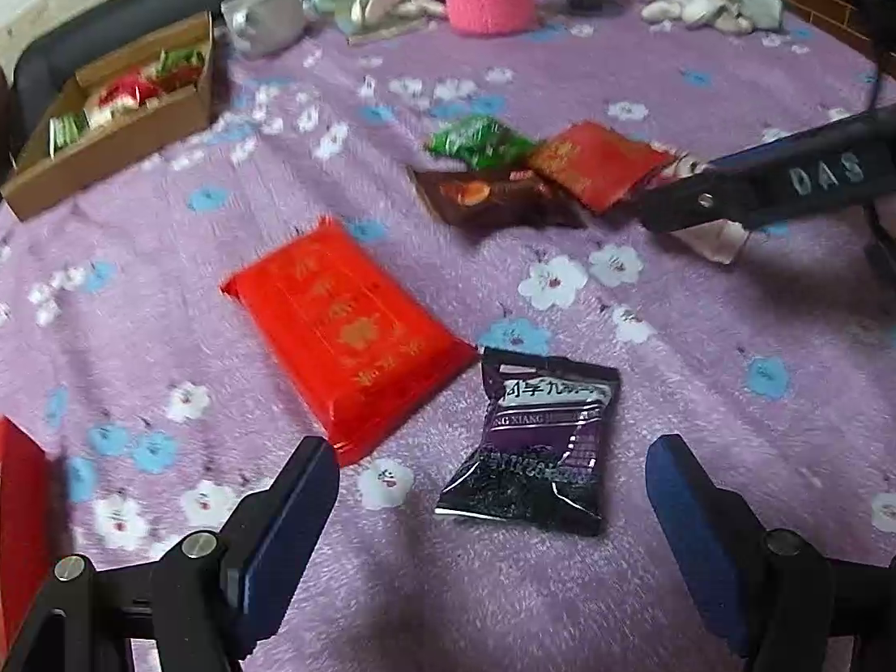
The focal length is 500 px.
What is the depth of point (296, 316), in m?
0.171
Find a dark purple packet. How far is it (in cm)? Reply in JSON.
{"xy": [532, 450], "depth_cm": 13.7}
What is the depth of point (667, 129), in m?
0.266
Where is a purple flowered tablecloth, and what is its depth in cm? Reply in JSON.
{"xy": [678, 629], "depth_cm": 10.8}
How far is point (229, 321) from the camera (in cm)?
19.2
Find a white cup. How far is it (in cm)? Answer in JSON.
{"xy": [265, 17], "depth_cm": 38.3}
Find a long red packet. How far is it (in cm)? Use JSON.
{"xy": [346, 329], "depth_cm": 16.6}
